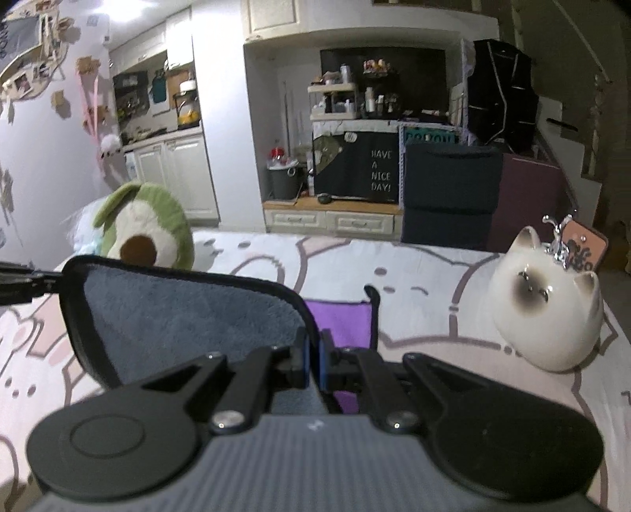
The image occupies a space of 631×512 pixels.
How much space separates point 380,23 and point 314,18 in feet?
1.379

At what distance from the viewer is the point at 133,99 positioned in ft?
8.095

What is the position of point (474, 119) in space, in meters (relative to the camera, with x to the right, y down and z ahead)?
(0.960, -0.893, 1.426)

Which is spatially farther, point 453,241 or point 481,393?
point 453,241

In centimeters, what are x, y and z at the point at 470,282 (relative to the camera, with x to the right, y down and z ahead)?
(23.6, 2.4, 40.4)

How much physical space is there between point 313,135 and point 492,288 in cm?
190.5

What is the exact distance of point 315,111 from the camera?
1848 millimetres

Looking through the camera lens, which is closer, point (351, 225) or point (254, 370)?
point (254, 370)

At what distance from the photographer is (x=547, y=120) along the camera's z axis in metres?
1.249

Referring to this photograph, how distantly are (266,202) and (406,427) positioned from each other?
7.569 ft

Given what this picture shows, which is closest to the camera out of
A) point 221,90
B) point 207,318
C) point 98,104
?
point 207,318

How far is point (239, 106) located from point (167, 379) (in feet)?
7.193

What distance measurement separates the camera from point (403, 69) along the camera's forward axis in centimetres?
176.2

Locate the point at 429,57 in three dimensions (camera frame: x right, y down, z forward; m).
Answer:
(0.844, -1.561, 1.647)

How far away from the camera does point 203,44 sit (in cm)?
159.6

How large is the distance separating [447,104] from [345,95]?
793mm

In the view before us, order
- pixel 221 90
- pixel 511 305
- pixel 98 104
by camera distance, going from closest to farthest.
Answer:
pixel 511 305 < pixel 98 104 < pixel 221 90

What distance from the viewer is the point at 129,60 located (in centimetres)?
183.1

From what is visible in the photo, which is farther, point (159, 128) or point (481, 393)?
point (159, 128)

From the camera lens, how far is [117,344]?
7.68 inches

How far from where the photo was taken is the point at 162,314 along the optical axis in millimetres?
179

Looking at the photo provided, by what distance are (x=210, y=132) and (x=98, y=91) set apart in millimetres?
1292

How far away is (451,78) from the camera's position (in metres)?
1.651
